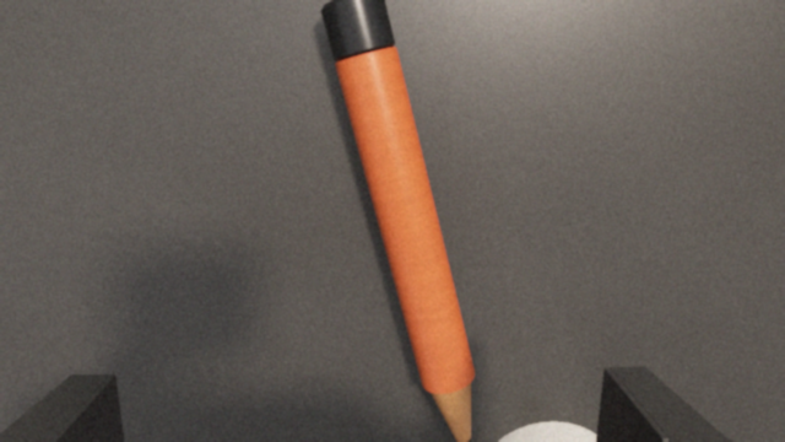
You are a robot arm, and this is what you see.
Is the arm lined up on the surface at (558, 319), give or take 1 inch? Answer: no
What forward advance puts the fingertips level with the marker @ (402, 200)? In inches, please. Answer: 1.9 inches
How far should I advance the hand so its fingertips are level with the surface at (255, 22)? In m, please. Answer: 0.064 metres
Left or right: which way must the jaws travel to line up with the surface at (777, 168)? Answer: right
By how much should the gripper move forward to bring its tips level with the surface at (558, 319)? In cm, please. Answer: 6.4 centimetres
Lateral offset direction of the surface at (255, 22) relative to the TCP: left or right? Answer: left
